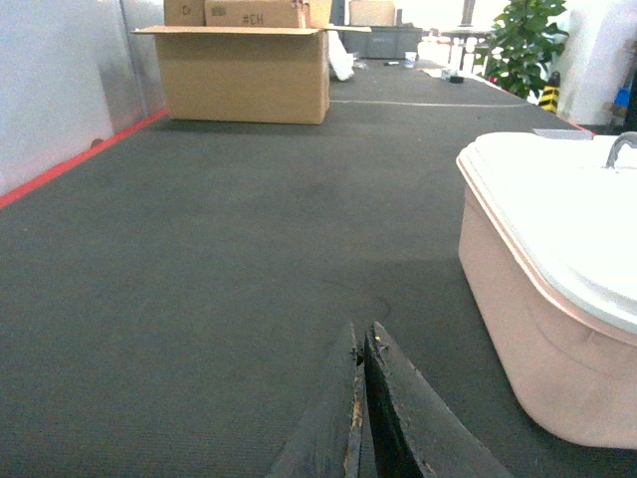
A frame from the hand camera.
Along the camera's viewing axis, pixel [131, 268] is 51.9 cm out.
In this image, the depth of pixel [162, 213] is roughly 66.2 cm.
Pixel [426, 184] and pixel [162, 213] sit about 48.6 cm from each other.
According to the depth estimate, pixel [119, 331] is 42.0 cm from the camera.
